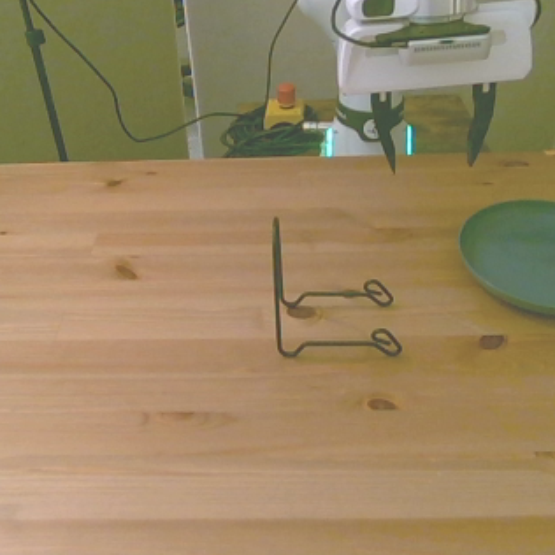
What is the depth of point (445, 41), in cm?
69.8
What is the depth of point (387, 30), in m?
0.682
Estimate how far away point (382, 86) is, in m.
0.719
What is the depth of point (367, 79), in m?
0.716
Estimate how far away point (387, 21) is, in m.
0.673
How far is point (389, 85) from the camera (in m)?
0.718
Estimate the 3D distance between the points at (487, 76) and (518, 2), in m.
0.077
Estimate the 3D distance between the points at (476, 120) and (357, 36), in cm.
16.5
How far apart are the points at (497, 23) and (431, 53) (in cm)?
7.0
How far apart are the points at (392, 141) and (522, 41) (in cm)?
16.4
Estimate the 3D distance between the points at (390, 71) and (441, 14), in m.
0.079
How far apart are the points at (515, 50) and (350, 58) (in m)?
0.167
